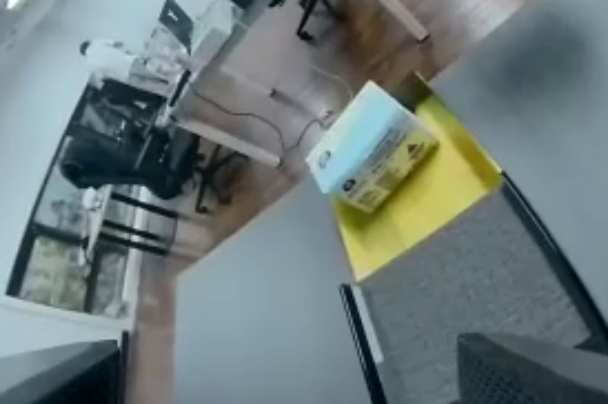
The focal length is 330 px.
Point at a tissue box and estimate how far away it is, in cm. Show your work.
Pixel: (367, 147)
Edges: (328, 194), (406, 109)
Span in pixels = √((406 − 328)² + (194 − 109)²) = 115 px
Physical span ≈ 12.7 cm
Depth = focal length × physical span ÷ span in pixels = 330 × 12.7 ÷ 115 = 36.4 cm
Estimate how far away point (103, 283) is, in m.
3.41
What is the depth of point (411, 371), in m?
0.26
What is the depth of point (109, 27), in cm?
452.7
